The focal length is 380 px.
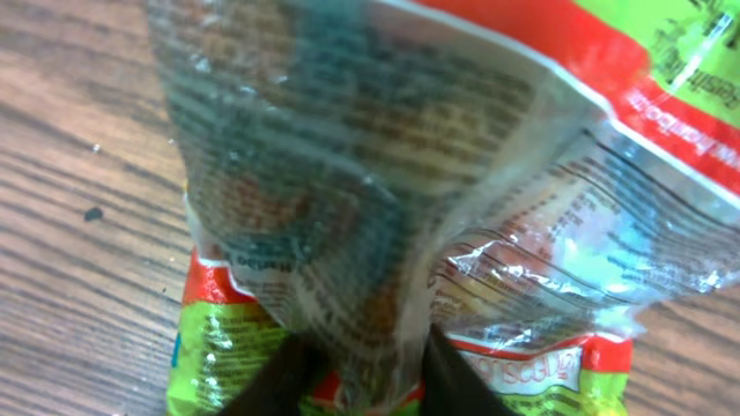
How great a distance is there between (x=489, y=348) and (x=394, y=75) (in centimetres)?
6.8

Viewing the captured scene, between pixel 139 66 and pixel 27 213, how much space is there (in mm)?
49

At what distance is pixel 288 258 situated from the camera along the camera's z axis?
0.077 metres

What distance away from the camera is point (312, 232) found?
7.4 centimetres

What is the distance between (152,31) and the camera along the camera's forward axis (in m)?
0.087

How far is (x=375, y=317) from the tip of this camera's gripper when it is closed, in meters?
0.025

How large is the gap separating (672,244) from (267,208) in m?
0.090

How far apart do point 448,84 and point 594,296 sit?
0.060 metres

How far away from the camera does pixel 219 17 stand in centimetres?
7.1

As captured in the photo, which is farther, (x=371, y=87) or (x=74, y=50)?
(x=74, y=50)

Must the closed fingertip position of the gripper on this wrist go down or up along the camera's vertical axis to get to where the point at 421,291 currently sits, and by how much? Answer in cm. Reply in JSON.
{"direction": "up", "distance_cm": 1.7}

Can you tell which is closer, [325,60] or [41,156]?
[325,60]

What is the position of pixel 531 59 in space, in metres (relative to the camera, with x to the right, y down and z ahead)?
(0.032, -0.029, 0.072)

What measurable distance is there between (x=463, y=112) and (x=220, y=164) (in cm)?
4.8

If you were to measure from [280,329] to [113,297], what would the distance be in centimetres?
5.1

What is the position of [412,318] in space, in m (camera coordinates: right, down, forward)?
(0.009, 0.023, 0.076)

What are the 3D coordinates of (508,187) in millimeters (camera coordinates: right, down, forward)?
(30, -4, 80)

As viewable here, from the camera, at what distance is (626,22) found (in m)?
0.076

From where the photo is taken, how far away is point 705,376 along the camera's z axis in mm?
101

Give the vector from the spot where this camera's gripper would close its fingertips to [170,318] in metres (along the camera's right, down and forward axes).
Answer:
(-0.053, -0.005, 0.006)

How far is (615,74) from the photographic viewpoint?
0.077 meters

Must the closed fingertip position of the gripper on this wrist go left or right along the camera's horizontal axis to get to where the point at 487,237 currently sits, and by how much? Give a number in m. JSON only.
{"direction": "right", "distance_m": 0.028}

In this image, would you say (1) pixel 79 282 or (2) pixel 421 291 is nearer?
(2) pixel 421 291

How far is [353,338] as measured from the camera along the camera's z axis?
75 mm

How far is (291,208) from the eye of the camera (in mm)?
73
